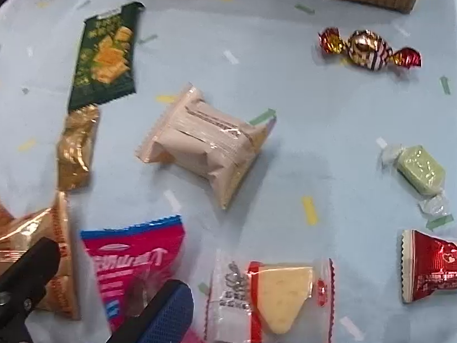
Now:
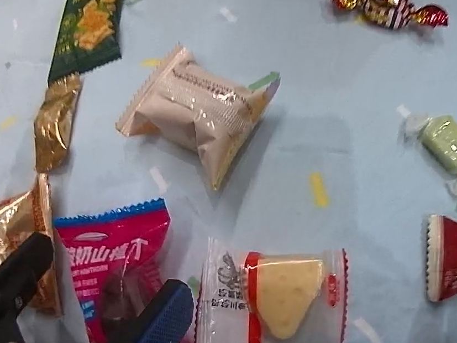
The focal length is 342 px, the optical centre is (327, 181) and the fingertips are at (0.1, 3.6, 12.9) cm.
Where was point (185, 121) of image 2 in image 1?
[198, 152]
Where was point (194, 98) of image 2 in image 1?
[204, 132]
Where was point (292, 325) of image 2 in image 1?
[287, 322]
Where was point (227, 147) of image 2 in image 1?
[233, 174]
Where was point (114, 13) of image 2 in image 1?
[128, 50]
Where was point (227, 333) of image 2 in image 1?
[232, 329]
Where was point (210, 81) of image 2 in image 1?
[218, 118]
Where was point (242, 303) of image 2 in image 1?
[245, 304]
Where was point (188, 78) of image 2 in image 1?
[199, 115]
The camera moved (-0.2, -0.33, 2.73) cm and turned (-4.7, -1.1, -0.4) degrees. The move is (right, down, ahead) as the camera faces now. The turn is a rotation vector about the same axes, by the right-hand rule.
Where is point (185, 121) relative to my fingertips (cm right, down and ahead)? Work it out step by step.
Match in image 1: (198, 152)
Lens distortion: too large to triangulate
Depth by eye ≈ 11.9 cm
Right of the camera ≈ -5.4 cm
Down from the camera ≈ -2.2 cm
From the fingertips = (right, down, depth) − fingertips = (-5.4, -2.2, 11.9) − (0.1, 3.6, 12.9) = (-5.5, -5.8, -1.0) cm
Is that point where the fingertips would close? no
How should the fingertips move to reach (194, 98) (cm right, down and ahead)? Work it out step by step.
Match in image 1: (204, 132)
Lens distortion: too large to triangulate
Depth by eye ≈ 12.1 cm
Right of the camera ≈ -5.1 cm
Down from the camera ≈ -3.2 cm
From the fingertips = (right, down, depth) − fingertips = (-5.1, -3.2, 12.1) − (0.1, 3.6, 12.9) = (-5.2, -6.8, -0.8) cm
Is that point where the fingertips would close? no
